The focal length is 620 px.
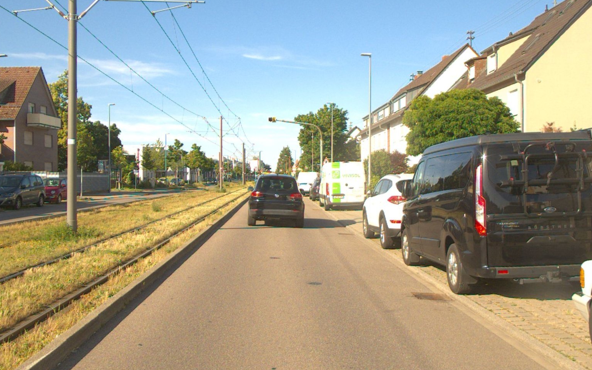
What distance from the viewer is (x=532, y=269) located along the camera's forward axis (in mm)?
7380

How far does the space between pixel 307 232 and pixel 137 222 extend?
638 centimetres

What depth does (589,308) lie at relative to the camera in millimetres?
5623

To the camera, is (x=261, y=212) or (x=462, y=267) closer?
(x=462, y=267)

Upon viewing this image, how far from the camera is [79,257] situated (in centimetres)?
1181

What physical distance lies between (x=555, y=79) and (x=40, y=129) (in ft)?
163

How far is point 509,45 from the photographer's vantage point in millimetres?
34855

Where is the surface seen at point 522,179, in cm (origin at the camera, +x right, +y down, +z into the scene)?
(280, -7, 772)

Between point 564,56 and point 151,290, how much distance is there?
88.2 feet

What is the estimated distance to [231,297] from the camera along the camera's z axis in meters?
8.09

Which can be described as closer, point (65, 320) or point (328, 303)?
point (65, 320)

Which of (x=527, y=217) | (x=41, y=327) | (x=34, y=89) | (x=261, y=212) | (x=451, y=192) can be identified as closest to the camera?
(x=41, y=327)

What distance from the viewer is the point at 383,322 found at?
22.6 feet

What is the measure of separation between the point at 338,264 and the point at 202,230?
6.96 meters

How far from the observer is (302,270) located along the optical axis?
34.8ft

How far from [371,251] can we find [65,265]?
21.3 ft

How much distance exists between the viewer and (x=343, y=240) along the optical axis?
1629cm

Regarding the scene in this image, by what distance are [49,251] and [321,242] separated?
21.2 ft

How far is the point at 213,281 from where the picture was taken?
9290 millimetres

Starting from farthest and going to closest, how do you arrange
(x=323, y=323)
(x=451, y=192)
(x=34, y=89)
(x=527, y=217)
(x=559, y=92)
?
(x=34, y=89), (x=559, y=92), (x=451, y=192), (x=527, y=217), (x=323, y=323)

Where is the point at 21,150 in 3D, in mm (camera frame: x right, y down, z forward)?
(-25642, -3041, 57485)

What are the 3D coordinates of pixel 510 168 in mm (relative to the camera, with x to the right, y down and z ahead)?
(2930, -212, 8537)

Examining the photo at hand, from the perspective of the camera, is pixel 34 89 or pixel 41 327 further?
pixel 34 89
